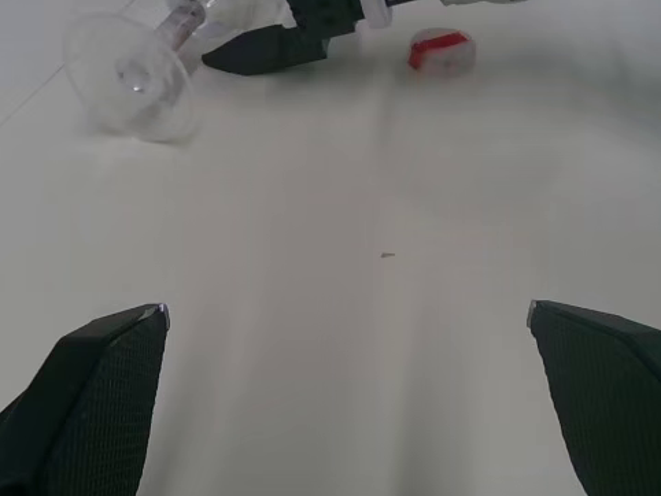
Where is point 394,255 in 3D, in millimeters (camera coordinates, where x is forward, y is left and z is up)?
(234, -27, -4)

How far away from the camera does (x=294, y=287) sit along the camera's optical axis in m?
0.22

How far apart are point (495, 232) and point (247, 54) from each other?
0.570ft

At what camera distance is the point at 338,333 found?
207 mm

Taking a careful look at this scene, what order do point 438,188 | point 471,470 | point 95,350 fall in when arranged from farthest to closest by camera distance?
1. point 438,188
2. point 471,470
3. point 95,350

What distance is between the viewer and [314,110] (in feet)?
1.00

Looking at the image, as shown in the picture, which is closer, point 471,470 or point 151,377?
point 151,377

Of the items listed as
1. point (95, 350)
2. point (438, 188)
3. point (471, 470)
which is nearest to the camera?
point (95, 350)

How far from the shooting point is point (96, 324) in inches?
3.35

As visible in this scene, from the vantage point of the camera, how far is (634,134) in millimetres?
292

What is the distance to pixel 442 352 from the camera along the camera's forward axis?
20.2 centimetres

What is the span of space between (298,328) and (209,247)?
2.35 inches

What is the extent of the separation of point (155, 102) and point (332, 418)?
0.675 feet

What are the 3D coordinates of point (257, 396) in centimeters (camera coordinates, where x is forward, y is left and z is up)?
(18.9, 2.6, -5.3)

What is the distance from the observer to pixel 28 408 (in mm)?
62

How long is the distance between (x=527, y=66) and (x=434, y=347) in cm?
21.1

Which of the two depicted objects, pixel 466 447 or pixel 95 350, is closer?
pixel 95 350

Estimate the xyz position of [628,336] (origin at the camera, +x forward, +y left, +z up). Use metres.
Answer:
(0.077, -0.042, -0.013)

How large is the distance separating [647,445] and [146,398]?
0.07 meters

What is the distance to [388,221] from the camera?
9.79 inches

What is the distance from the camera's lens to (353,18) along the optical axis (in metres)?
0.28

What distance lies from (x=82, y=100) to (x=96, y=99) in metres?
0.01

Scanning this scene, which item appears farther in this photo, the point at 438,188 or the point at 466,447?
the point at 438,188
